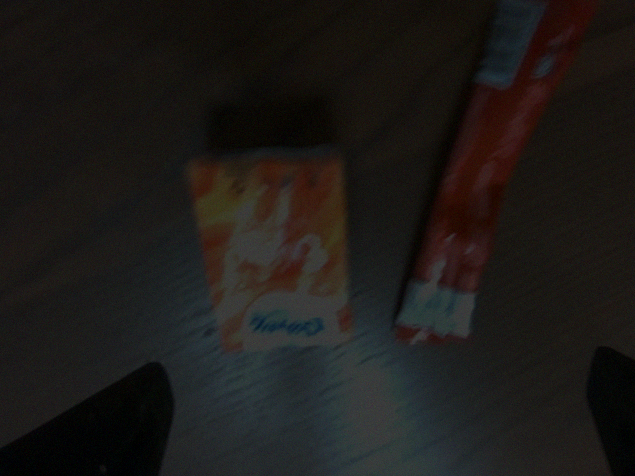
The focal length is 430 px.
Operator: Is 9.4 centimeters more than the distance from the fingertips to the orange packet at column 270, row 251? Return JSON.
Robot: {"value": true}
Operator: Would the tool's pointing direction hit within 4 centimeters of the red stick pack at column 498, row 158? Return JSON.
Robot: {"value": false}
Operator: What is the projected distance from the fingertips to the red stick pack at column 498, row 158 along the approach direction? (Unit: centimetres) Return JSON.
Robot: {"value_cm": 9.4}
